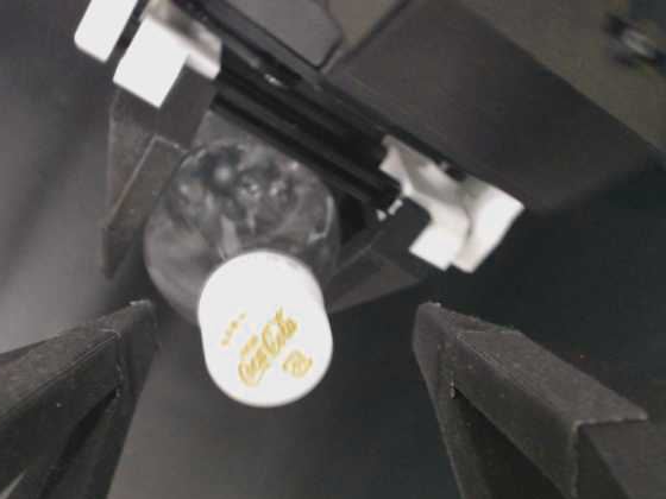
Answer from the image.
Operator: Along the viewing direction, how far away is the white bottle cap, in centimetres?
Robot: 17.8
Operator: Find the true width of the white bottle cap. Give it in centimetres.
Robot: 3.1
